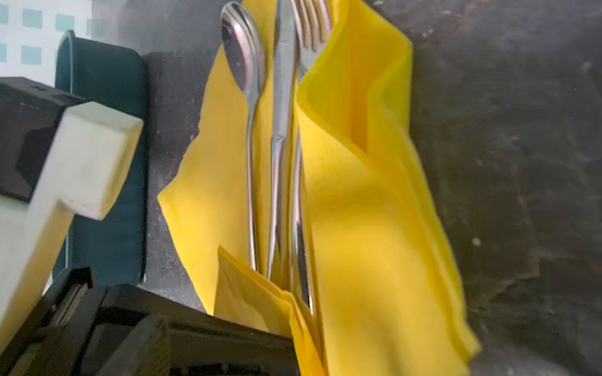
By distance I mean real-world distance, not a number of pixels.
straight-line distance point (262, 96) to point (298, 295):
89 mm
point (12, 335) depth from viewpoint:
134 mm
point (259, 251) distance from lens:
205 mm
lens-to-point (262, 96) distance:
195 mm
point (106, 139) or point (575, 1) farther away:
point (106, 139)
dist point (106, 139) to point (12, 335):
70 mm
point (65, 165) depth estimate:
118 mm
